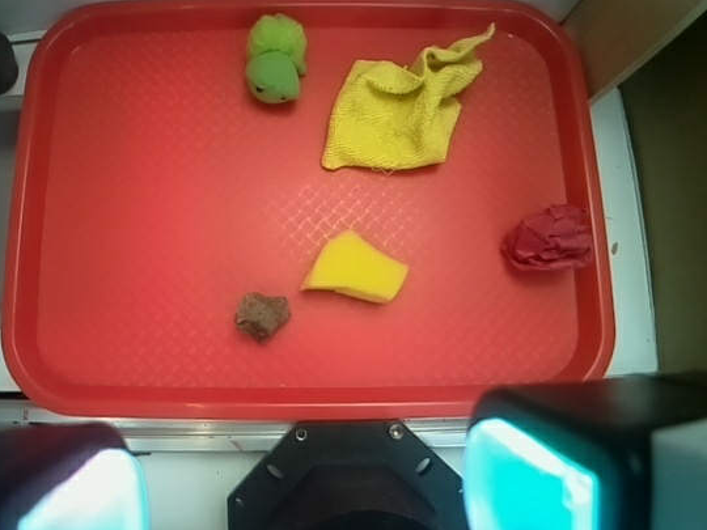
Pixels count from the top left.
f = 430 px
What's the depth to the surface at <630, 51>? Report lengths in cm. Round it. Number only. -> 29
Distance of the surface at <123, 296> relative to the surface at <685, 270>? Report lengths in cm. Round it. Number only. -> 40
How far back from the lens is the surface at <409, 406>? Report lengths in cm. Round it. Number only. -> 28
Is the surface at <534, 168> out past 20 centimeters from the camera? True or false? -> true
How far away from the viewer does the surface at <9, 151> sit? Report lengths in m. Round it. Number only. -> 0.28
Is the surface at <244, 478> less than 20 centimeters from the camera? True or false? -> false
